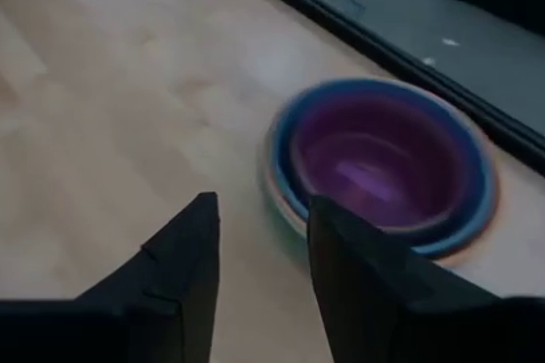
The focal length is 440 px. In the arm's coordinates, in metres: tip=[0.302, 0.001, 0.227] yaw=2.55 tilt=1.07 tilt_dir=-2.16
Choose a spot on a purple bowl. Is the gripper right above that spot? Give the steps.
Purple bowl: at (375, 155)
Where the gripper would land: below the image
Gap right in the image ≈ 0.128 m
Gap up in the image ≈ 0.177 m
Image right, in the arm's axes = (cos(yaw), sin(yaw)) = (cos(2.55), sin(2.55)) = (-0.830, 0.558)
Image up, in the arm's axes = (-sin(yaw), cos(yaw)) = (-0.558, -0.830)
Move = gap right × image right + gap up × image up = 0.128 × (-0.830, 0.558) + 0.177 × (-0.558, -0.830) = (-0.205, -0.075) m
New position = tip + move = (0.302, 0.001) + (-0.205, -0.075) = (0.097, -0.074) m
Distance to move = √((-0.205)² + (-0.075)²) = 0.218 m
Lined up (within 0.02 m)? 0.218 ≥ 0.02, so no
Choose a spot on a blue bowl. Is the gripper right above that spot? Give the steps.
Blue bowl: at (435, 244)
Where the gripper would land: below the image
Gap right in the image ≈ 0.135 m
Gap up in the image ≈ 0.079 m
Image right, in the arm's axes = (cos(yaw), sin(yaw)) = (cos(2.55), sin(2.55)) = (-0.830, 0.558)
Image up, in the arm's axes = (-sin(yaw), cos(yaw)) = (-0.558, -0.830)
Move = gap right × image right + gap up × image up = 0.135 × (-0.830, 0.558) + 0.079 × (-0.558, -0.830) = (-0.156, 0.010) m
New position = tip + move = (0.302, 0.001) + (-0.156, 0.010) = (0.146, 0.011) m
Distance to move = √((-0.156)² + 0.010²) = 0.156 m
Lined up (within 0.02 m)? 0.156 ≥ 0.02, so no
